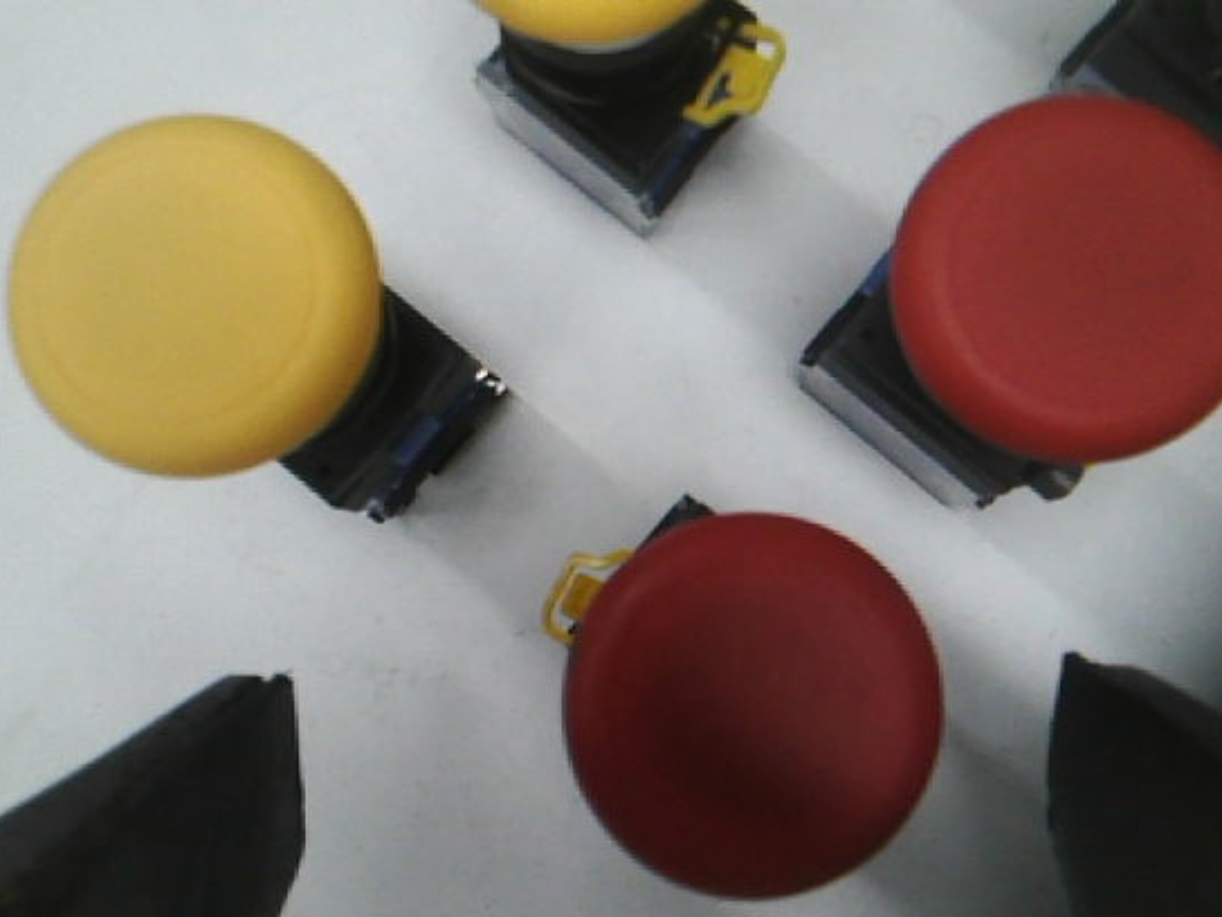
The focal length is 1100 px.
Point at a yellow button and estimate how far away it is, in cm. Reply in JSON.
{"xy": [194, 293], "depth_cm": 11.3}
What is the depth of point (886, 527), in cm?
18.5
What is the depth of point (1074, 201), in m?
0.112
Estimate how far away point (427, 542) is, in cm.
18.6
